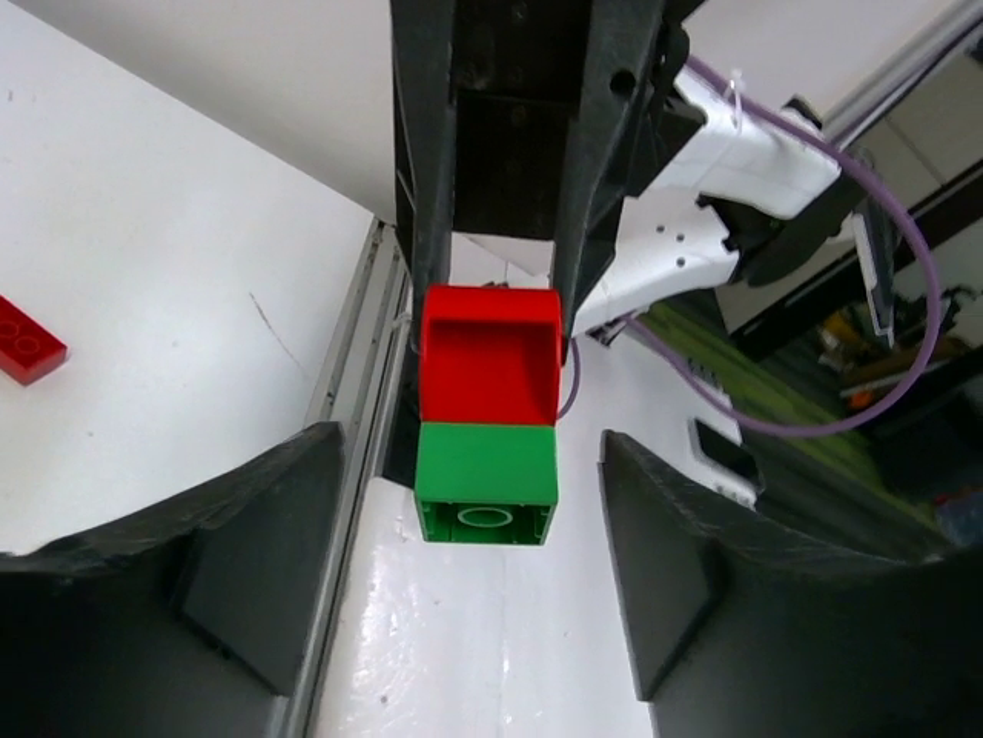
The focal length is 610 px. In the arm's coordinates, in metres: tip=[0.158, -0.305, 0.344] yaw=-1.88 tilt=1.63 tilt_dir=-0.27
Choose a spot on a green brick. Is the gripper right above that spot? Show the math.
Green brick: at (486, 477)
Going straight down, the gripper lands at: (466, 442)
Error right in the picture ≈ -0.001 m
Error up in the picture ≈ -0.015 m
Picture right, in the arm's axes = (cos(yaw), sin(yaw)) = (cos(-1.88), sin(-1.88)) = (-0.304, -0.953)
Picture up, in the arm's axes = (-sin(yaw), cos(yaw)) = (0.953, -0.304)
Move = error right × picture right + error up × picture up = -0.001 × (-0.304, -0.953) + (-0.015) × (0.953, -0.304) = (-0.014, 0.006) m
New position = tip + move = (0.158, -0.305) + (-0.014, 0.006) = (0.144, -0.299) m
Length of the move = √((-0.014)² + 0.006²) = 0.015 m
Lined up (within 0.02 m)? 0.015 < 0.02, so yes
